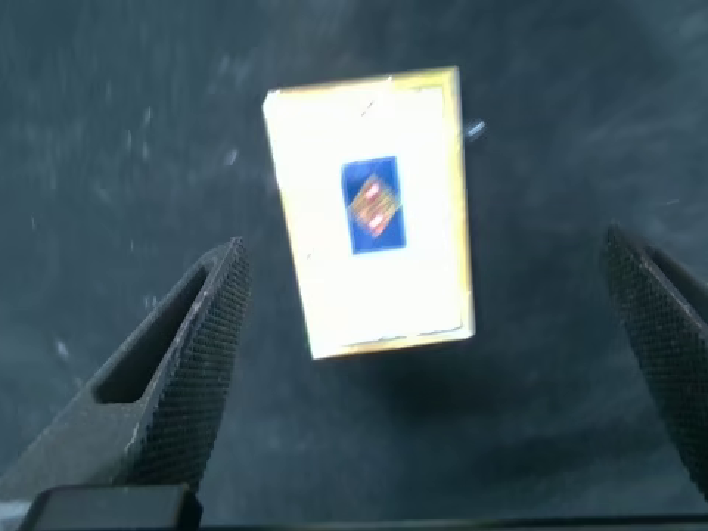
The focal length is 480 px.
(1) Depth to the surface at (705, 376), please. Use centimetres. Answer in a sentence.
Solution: Relative to the camera, the surface at (705, 376) sits at a depth of 7.8 centimetres.
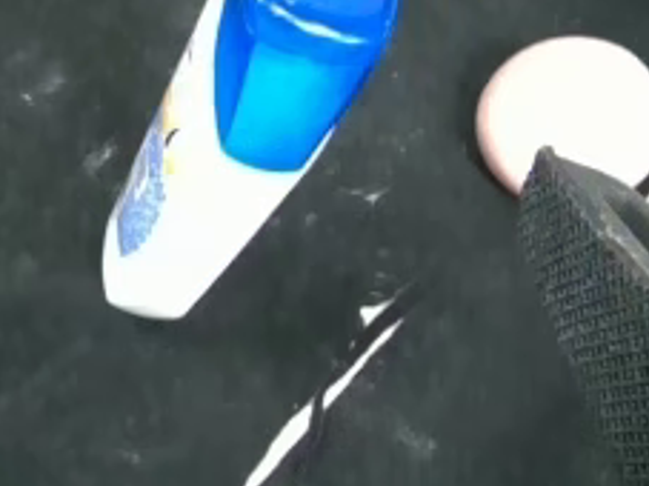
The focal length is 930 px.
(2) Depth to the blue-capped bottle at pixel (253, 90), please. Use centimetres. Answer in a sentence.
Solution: Relative to the camera, the blue-capped bottle at pixel (253, 90) sits at a depth of 18.9 centimetres.
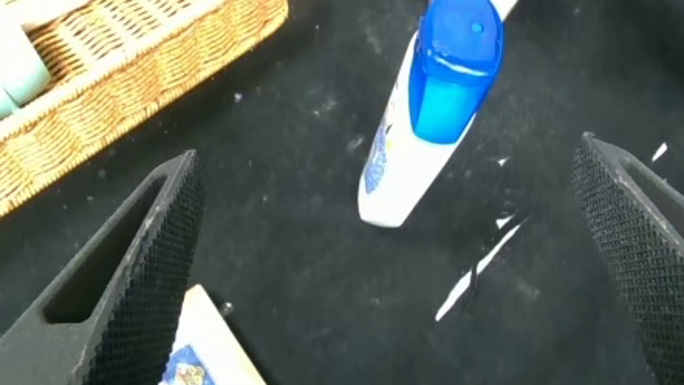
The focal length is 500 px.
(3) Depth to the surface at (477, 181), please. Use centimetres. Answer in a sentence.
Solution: Relative to the camera, the surface at (477, 181) sits at a depth of 35.0 centimetres.
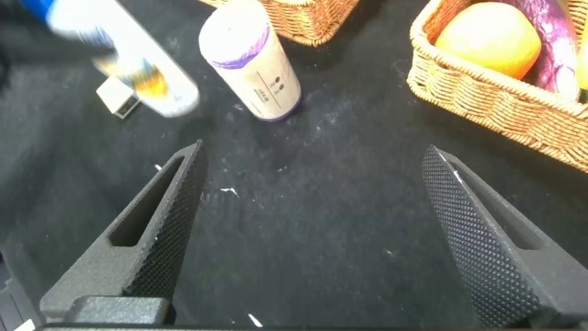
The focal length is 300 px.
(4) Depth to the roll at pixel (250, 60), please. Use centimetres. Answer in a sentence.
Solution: Relative to the camera, the roll at pixel (250, 60) sits at a depth of 24.6 centimetres.
